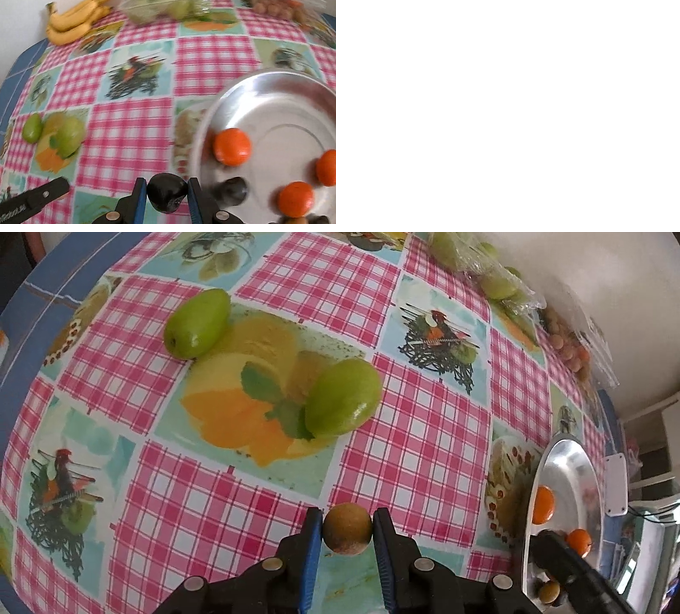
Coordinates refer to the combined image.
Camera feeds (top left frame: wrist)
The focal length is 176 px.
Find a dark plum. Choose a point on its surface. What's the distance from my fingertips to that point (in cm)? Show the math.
Where the fingertips would meet: pixel (166, 186), depth ≈ 12.9 cm
Dark plum: pixel (166, 195), depth ≈ 10.9 cm
Forward = object depth - fingertip depth = 10.9 - 12.9 = -2.0 cm
Right of the fingertips ≈ 0.0 cm
Down from the fingertips ≈ 0.1 cm
Straight-line distance = sqrt(forward^2 + right^2 + down^2) = sqrt((-2.0)^2 + 0.0^2 + 0.1^2) = 2.0 cm
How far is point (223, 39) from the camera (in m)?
0.243
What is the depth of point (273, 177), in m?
0.159
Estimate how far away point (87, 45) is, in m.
0.329
